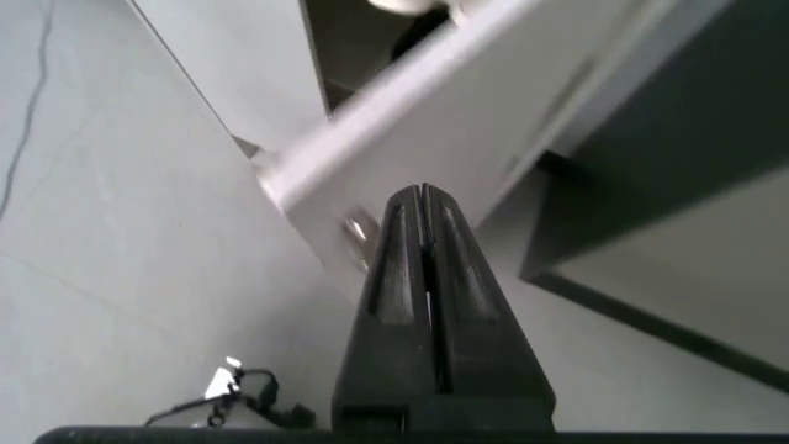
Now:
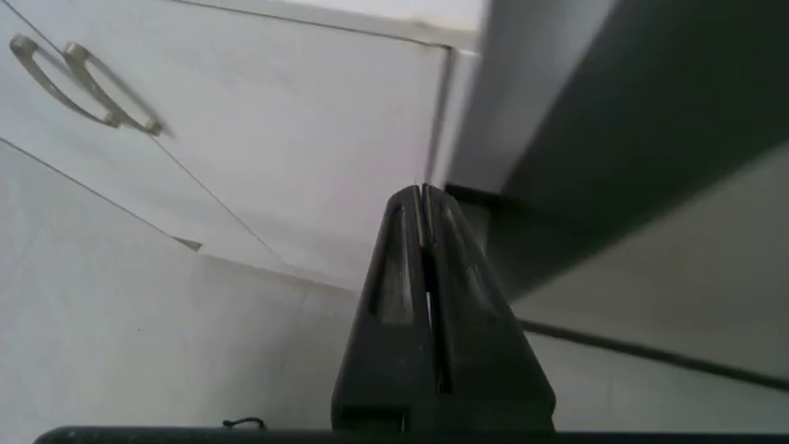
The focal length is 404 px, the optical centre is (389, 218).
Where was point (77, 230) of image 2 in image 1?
[137, 119]
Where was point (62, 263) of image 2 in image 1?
[118, 149]
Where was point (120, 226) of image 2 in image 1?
[179, 123]
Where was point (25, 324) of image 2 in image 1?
[76, 202]
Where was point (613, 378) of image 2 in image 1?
[651, 368]
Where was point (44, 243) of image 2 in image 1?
[104, 127]
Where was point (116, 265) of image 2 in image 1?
[171, 162]
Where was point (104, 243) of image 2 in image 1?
[161, 138]
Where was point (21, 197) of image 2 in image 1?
[87, 78]
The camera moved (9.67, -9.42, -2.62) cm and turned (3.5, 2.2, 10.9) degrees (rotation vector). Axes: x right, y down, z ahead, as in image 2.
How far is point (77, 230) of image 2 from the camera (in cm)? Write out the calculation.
Same point in image 1: (137, 119)
Lens distortion: small
Without the rotation = (137, 119) rotated by (-3.5, -2.2, -10.9) degrees = (105, 194)
Shift in y = 194 - 230 = -36 px
Pixels from centre = 194 - 218 = -24 px
Depth = (focal length × move down - pixels from centre × move ahead) / shift = (404 × (-9.42) - (-24) × (-2.62)) / (-36) = (-3805.68 - 62.88) / (-36) = -3868.56 / (-36) = 107.5 cm
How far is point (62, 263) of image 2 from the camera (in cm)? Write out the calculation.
Same point in image 1: (118, 149)
Lens distortion: small
Without the rotation = (118, 149) rotated by (-3.5, -2.2, -10.9) degrees = (90, 227)
Shift in y = 227 - 263 = -36 px
Pixels from centre = 227 - 218 = 9 px
Depth = (focal length × move down - pixels from centre × move ahead) / shift = (404 × (-9.42) - 9 × (-2.62)) / (-36) = (-3805.68 - (-23.58)) / (-36) = -3782.1 / (-36) = 105.1 cm
